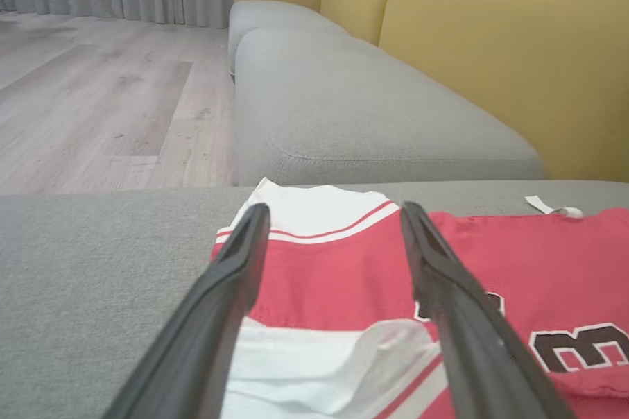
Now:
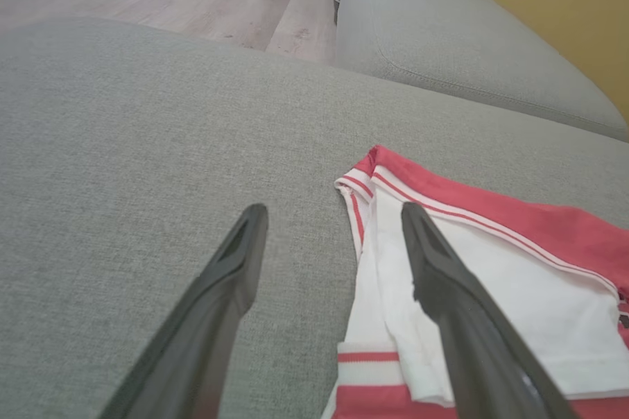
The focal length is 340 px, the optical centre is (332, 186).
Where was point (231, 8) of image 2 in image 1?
[121, 104]
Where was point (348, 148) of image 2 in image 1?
hidden
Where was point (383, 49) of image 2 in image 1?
[272, 138]
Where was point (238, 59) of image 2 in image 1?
[54, 232]
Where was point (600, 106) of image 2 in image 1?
[507, 141]
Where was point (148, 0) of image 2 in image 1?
[22, 114]
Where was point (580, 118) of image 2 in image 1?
[491, 160]
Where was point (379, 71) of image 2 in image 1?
[273, 164]
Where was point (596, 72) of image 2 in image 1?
[492, 102]
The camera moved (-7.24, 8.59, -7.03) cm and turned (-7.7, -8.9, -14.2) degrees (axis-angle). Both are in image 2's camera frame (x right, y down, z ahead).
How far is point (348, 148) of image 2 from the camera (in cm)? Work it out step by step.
Same point in image 1: hidden, so can't triangulate
Estimated depth: about 26.8 cm
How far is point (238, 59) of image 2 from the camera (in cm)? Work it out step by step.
Same point in image 1: (54, 232)
Lens distortion: too large to triangulate
Estimated depth: about 35.8 cm
